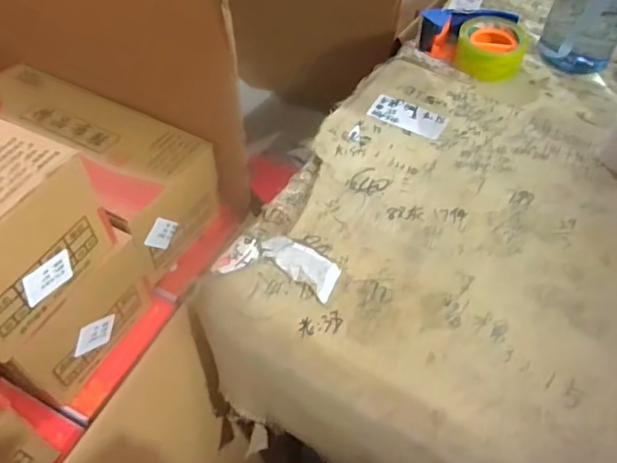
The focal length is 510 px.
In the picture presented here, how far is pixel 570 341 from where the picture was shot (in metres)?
0.500

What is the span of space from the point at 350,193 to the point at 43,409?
0.362 metres

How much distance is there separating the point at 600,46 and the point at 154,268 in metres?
0.706

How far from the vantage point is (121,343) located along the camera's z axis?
0.553m

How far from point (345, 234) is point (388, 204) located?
6.7 cm

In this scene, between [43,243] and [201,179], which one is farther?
[201,179]

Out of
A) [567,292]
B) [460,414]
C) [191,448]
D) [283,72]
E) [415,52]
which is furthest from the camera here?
[283,72]

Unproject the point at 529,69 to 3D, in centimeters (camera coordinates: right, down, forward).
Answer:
(34.7, -25.4, 75.8)

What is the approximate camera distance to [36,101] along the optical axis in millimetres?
615

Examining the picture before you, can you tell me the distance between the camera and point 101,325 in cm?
50.9

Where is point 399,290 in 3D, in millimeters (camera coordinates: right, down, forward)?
(93, 59, 526)

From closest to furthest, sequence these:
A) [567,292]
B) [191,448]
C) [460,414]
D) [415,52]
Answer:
[460,414] → [567,292] → [191,448] → [415,52]

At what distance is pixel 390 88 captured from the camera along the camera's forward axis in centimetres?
72.3

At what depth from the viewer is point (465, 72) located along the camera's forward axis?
2.490ft

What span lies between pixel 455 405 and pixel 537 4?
2.587 ft

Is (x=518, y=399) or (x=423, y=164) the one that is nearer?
(x=518, y=399)

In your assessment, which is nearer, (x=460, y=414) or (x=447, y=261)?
(x=460, y=414)

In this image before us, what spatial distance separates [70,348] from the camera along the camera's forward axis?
483 millimetres

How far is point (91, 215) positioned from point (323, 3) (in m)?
0.882

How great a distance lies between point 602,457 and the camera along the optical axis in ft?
1.444

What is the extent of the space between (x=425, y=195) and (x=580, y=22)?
16.06 inches

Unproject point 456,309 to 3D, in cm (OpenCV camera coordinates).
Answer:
(14.9, 7.7, 51.7)

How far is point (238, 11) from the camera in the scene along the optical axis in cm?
115.7
